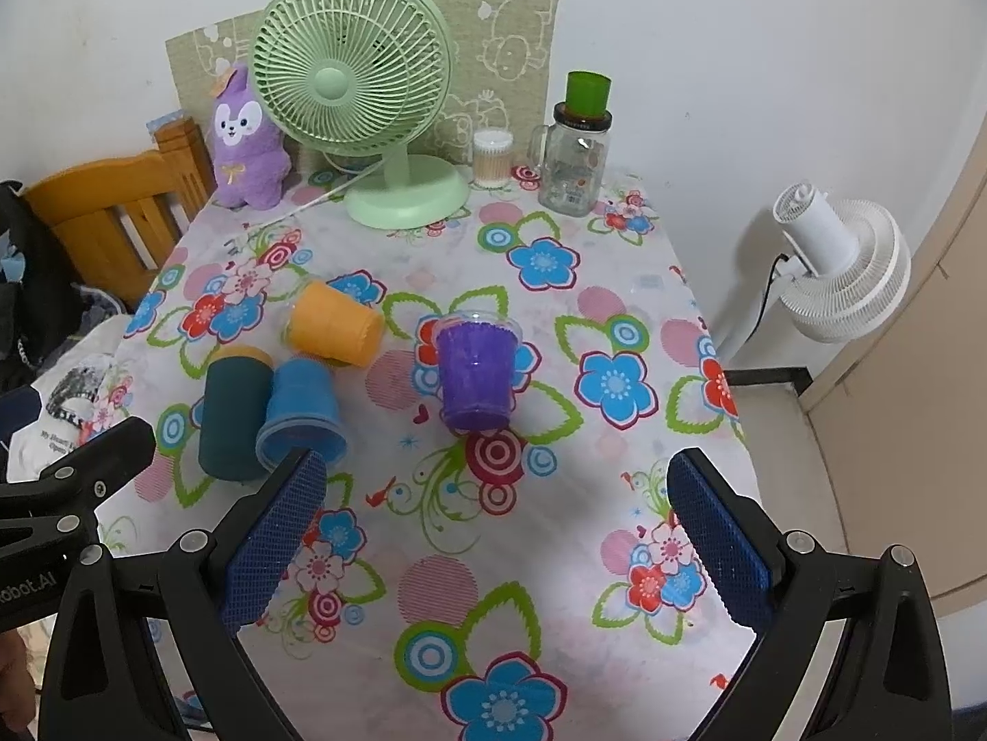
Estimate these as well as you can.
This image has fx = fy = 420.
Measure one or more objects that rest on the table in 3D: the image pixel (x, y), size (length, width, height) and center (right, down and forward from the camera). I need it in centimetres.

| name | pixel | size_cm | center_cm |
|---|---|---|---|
| purple cup | [476, 350] | [8.0, 6.6, 6.8] | [-1.2, 1.1, 34.1] |
| cotton swab container | [324, 322] | [7.9, 4.9, 6.6] | [-13.9, -3.0, 36.4] |

